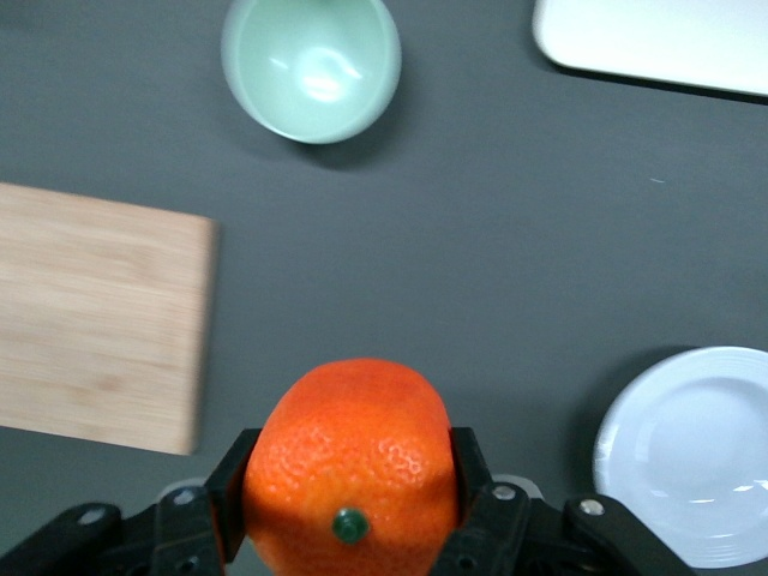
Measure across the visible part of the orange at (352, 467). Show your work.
Actual span ≈ 5.8 cm
Edge pixels: (247, 467), (453, 467)
Span in the image = 453 - 247 = 206 px
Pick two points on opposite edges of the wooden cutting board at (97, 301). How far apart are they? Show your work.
Actual span ≈ 23.9 cm
Edge pixels: (84, 439), (108, 202)
Span in the image = √((108 - 84)² + (439 - 202)²) = 238 px
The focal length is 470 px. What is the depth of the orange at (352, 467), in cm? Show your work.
Distance from the camera = focal length × actual span / span in the image = 470 × 5.8 / 206 = 13.2 cm
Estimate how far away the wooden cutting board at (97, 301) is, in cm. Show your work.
Distance from the camera = focal length × actual span / span in the image = 470 × 23.9 / 238 = 47.2 cm
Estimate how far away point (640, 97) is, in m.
0.42
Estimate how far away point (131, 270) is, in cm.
43.8
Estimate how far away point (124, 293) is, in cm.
44.2
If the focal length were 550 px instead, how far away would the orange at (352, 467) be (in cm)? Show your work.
Distance from the camera = focal length × actual span / span in the image = 550 × 5.8 / 206 = 15.5 cm
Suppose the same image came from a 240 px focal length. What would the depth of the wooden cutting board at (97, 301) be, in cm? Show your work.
Distance from the camera = focal length × actual span / span in the image = 240 × 23.9 / 238 = 24.1 cm
